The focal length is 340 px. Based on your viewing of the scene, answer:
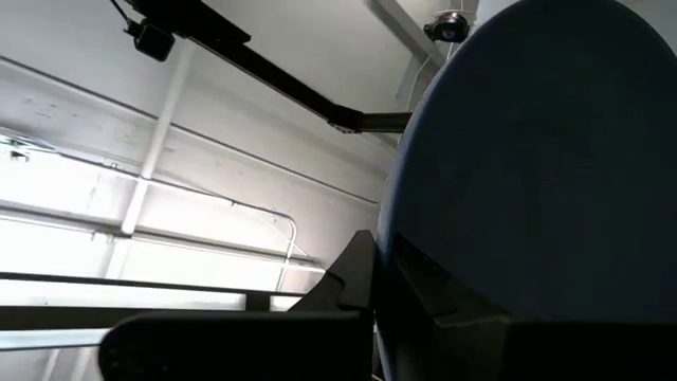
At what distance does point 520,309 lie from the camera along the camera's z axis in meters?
0.140

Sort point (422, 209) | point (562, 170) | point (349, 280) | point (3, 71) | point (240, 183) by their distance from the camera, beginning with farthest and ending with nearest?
1. point (240, 183)
2. point (3, 71)
3. point (562, 170)
4. point (422, 209)
5. point (349, 280)

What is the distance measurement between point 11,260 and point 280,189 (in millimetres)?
1310

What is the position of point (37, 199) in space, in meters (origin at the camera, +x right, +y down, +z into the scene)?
(-1.297, 0.024, 1.442)

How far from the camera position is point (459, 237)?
5.06 inches

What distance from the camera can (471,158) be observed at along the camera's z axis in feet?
0.410

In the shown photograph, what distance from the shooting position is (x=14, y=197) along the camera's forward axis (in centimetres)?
139.3

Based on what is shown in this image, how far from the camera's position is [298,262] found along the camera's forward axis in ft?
7.922

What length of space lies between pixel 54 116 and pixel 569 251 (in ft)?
6.153

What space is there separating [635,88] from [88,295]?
1100 millimetres

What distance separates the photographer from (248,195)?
2.070m

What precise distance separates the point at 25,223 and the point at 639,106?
6.423 feet

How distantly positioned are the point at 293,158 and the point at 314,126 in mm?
263

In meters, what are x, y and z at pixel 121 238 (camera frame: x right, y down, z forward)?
(-1.081, 0.220, 1.663)

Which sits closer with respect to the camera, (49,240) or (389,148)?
(49,240)

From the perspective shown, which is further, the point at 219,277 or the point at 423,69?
the point at 423,69

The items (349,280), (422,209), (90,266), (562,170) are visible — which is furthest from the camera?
(90,266)

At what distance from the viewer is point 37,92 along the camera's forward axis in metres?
1.386

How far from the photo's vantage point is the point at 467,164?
0.125 metres

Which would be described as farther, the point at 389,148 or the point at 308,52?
the point at 389,148

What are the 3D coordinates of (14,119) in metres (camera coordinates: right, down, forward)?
(-1.311, -0.300, 1.356)

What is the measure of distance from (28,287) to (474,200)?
1.038 meters

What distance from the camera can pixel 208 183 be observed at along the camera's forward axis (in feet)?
6.250
